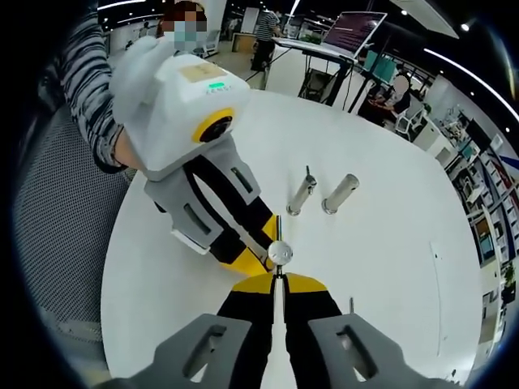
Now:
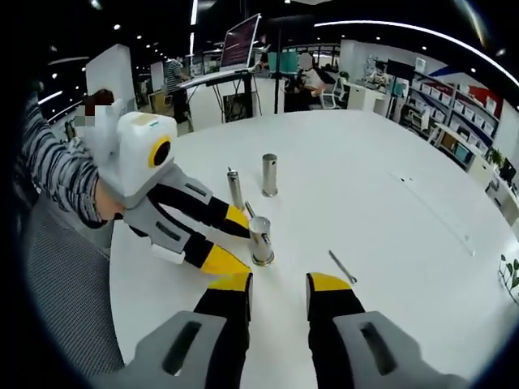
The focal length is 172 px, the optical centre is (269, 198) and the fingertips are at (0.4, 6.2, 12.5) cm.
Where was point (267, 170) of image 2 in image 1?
[341, 189]
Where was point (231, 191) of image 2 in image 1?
[298, 192]
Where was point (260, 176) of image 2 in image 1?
[330, 189]
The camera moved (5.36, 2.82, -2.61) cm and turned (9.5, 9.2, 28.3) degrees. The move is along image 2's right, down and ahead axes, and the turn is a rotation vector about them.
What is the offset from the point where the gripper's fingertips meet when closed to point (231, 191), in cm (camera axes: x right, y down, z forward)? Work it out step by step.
Same point in image 1: (298, 192)
Lens distortion: small
With the camera's turn undone = (298, 192) rotated by (-9.5, -9.2, -28.3) degrees = (272, 213)
Shift in x = 272 - 231 = 41 px
Pixels from centre = 272 - 269 = 3 px
Depth = (focal length · move right - pixels from centre · move ahead) / shift = (172 · 5.36 - 3 · (-2.61)) / 41 = (921.92 - (-7.83)) / 41 = 929.75 / 41 = 22.7 cm
Right of the camera = (x - centre x) · depth / focal length = (231 - 269) · 22.7 / 172 = -5.0 cm
Down from the camera = (y - centre y) · depth / focal length = (191 - 198) · 22.7 / 172 = -0.9 cm
From the fingertips = (right, down, depth) - fingertips = (-5.0, -0.9, 22.7) - (0.4, 6.2, 12.5) = (-5.4, -7.1, 10.2) cm
Would closing now pinch that exact spot? no
